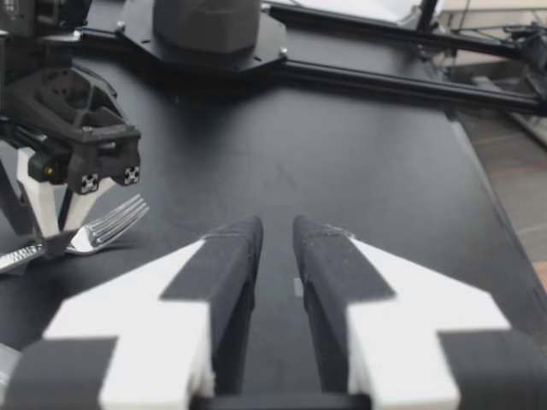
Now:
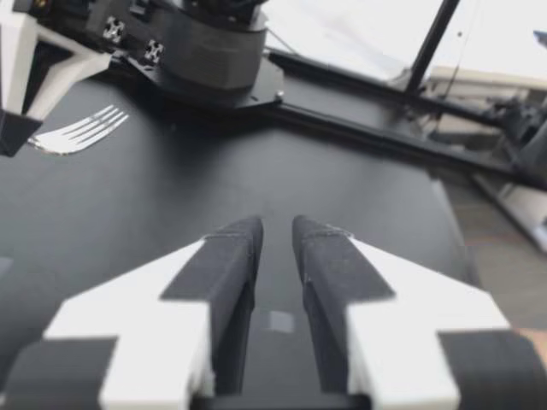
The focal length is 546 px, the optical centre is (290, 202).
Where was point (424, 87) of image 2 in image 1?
[436, 23]
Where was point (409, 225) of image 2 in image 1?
[431, 174]
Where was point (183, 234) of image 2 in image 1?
[198, 210]
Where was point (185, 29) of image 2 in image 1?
out of view
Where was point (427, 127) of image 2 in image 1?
[444, 65]
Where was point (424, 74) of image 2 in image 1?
[435, 9]
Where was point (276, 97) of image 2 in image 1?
[280, 55]
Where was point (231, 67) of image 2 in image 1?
[229, 29]
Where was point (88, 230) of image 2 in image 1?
[102, 217]
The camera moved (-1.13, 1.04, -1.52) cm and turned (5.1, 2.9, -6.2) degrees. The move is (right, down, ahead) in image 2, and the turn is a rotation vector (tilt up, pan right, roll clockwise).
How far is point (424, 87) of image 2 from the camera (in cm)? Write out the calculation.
In image 1: (436, 23)
Lens distortion: small
With the camera's turn undone = (436, 23) rotated by (-5.1, -2.9, 6.2) degrees = (419, 92)
Disparity in x = 419 − 424 = -5 px, too small to triangulate
Depth by eye ≈ 87.0 cm
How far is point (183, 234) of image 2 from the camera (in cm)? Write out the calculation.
In image 1: (198, 210)
Lens distortion: small
With the camera's turn undone = (198, 210) rotated by (-5.1, -2.9, 6.2) degrees = (166, 247)
Disparity in x = 166 − 183 = -17 px
Pixels from centre = 166 − 290 = -124 px
Depth = (focal length × move right − pixels from centre × move ahead) / disparity = (546 × (-1.13) − (-124) × (-1.52)) / (-17) = (-616.98 − 188.48) / (-17) = -805.46 / (-17) = 47.4 cm
